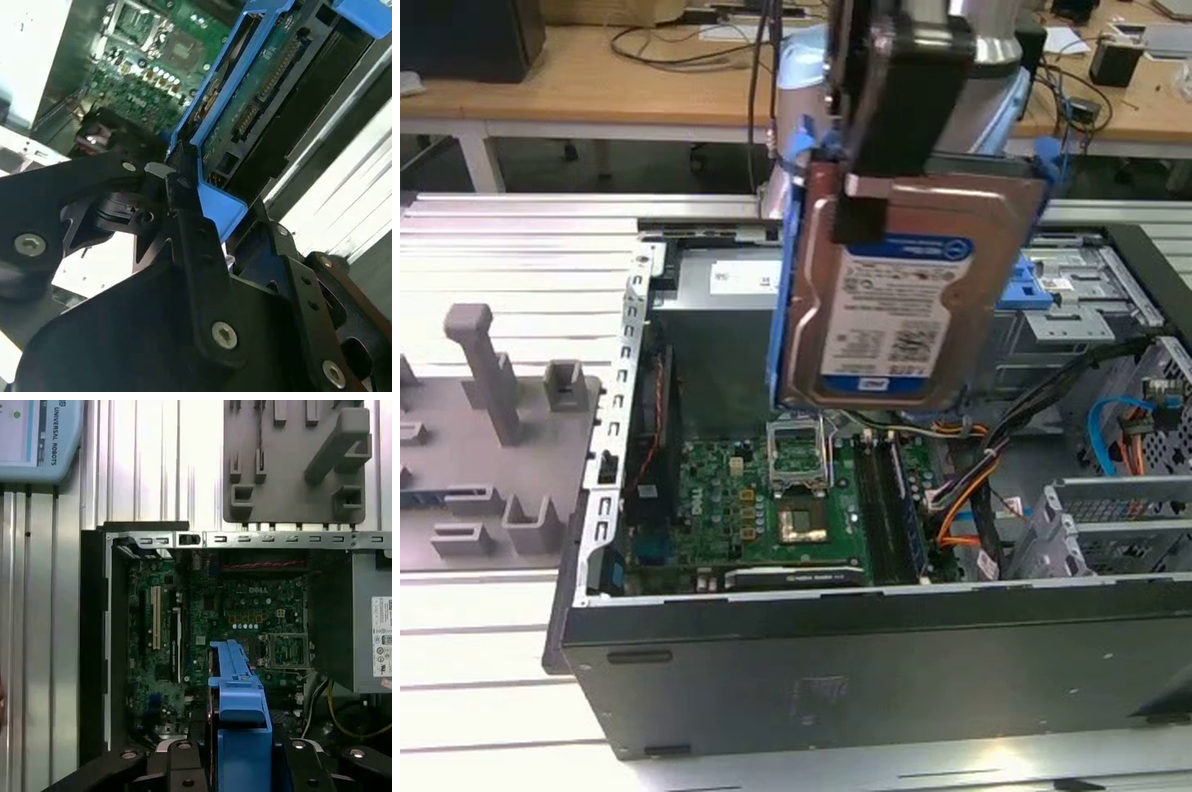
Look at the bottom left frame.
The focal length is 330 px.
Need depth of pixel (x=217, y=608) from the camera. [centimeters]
45.2
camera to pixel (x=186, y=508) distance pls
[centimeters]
48.1
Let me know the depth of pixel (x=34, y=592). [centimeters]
48.6
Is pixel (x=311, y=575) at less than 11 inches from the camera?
no
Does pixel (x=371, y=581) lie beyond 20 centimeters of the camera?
yes
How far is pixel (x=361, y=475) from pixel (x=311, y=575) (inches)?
7.0
